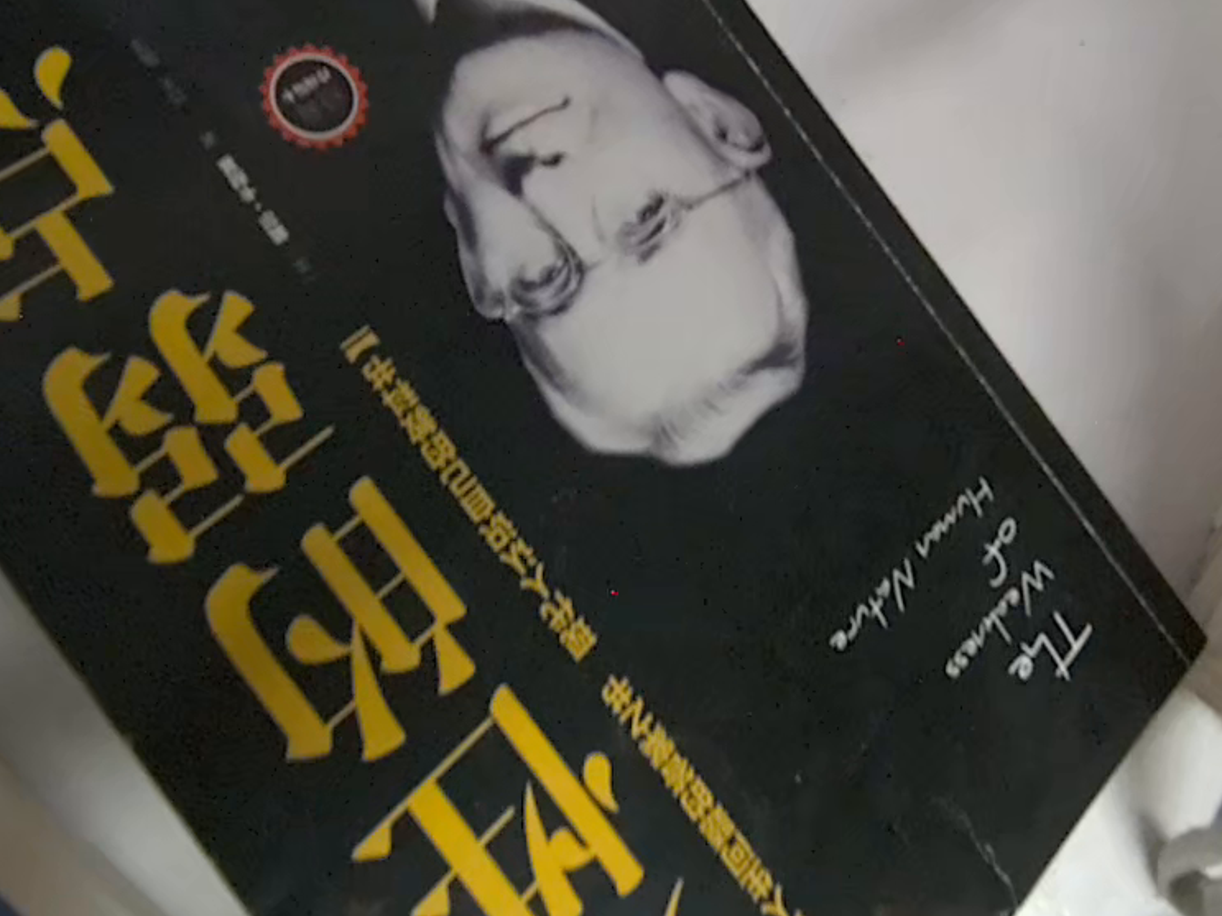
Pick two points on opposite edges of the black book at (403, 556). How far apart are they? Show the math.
True size ≈ 14.9 cm
Edges: (134, 753), (891, 203)
Apparent size = √((891 - 134)² + (753 - 203)²) = 936 px
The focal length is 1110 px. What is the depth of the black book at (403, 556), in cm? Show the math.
Distance = focal length · true size / apparent size = 1110 · 14.9 / 936 = 17.7 cm
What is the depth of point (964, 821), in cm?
18.6
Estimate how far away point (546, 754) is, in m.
0.167
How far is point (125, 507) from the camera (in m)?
0.155
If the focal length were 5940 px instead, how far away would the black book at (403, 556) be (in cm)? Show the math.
Distance = focal length · true size / apparent size = 5940 · 14.9 / 936 = 94.6 cm
